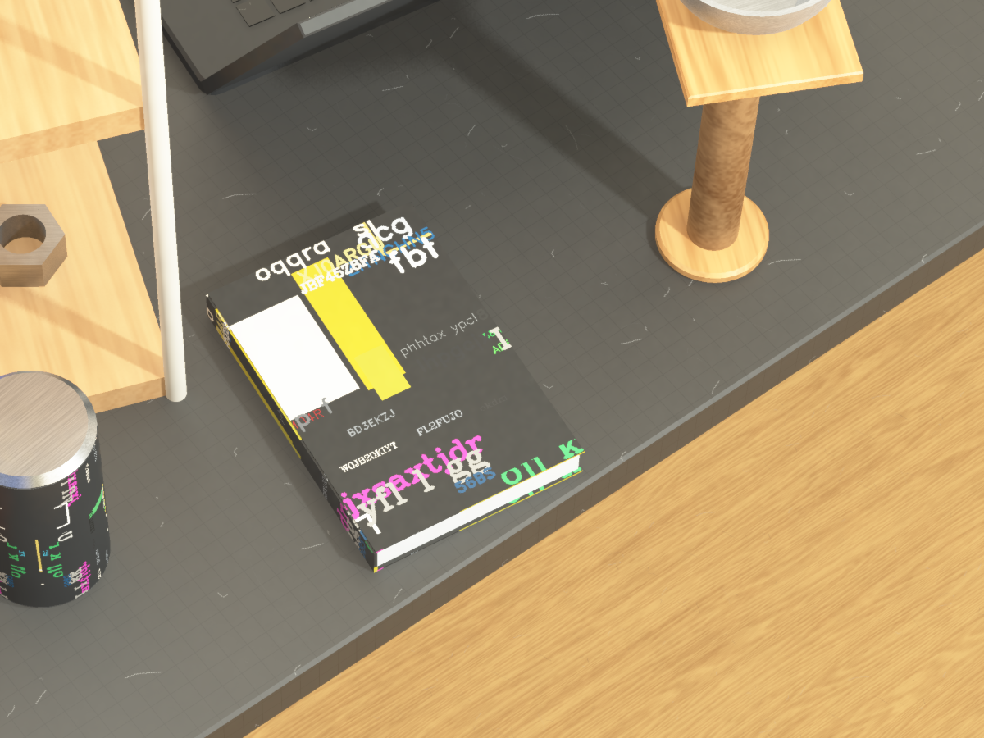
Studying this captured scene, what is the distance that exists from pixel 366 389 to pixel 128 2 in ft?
0.983

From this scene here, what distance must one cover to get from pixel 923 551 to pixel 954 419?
0.129 metres

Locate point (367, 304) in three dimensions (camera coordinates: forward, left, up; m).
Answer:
(1.867, 0.064, 0.033)

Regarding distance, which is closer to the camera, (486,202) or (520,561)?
(486,202)

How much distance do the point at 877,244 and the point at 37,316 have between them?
0.447 m

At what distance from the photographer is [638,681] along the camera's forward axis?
2.775m

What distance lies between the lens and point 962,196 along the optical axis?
1942 millimetres

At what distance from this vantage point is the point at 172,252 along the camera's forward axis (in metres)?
1.743

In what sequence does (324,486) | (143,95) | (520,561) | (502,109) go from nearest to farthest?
(143,95), (324,486), (502,109), (520,561)

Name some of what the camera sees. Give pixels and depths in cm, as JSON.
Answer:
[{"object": "nut", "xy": [35, 261], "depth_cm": 185.2}]

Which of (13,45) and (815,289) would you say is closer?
(13,45)

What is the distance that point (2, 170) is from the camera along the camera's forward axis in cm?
190.8

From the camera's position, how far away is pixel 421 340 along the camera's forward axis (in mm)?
1855

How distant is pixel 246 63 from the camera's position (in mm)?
1859

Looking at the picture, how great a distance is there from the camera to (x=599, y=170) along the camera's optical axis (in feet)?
6.375

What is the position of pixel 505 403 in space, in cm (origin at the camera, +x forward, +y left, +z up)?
(183.6, -0.7, -1.7)

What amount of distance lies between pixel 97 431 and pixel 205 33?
342 mm

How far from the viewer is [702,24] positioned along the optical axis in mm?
1736
